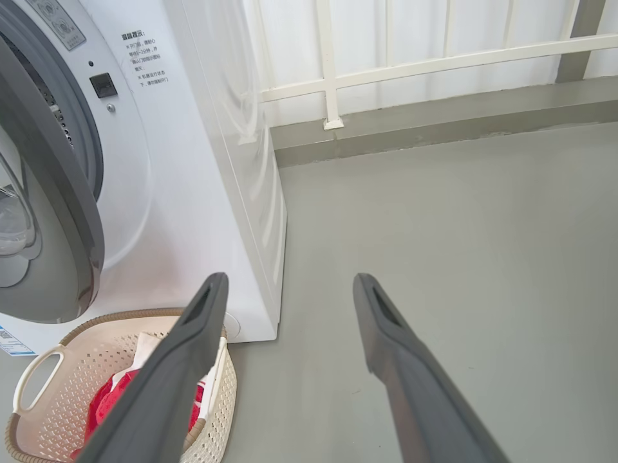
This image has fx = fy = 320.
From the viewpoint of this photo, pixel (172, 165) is 0.35 meters away.
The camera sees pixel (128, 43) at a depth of 0.28 meters.
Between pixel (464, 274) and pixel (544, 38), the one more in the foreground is pixel (464, 274).
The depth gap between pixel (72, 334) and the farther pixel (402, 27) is 0.69 meters.
